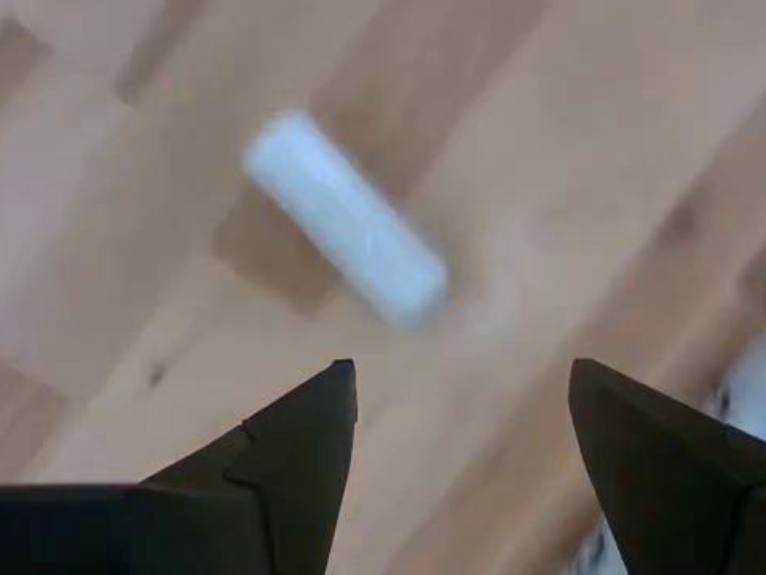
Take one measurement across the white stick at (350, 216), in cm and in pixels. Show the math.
Physical size ≈ 2.8 cm
Edges: (317, 248), (377, 191)
Size in pixels = √((377 − 317)² + (248 − 191)²) = 83 px
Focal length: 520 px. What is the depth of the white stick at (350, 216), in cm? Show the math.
Depth = focal length × physical size ÷ size in pixels = 520 × 2.8 ÷ 83 = 17.5 cm
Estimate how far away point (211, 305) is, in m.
0.184
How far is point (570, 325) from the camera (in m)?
0.207
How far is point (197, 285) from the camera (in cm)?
18.2
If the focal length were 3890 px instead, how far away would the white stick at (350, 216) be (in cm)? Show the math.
Depth = focal length × physical size ÷ size in pixels = 3890 × 2.8 ÷ 83 = 131.2 cm
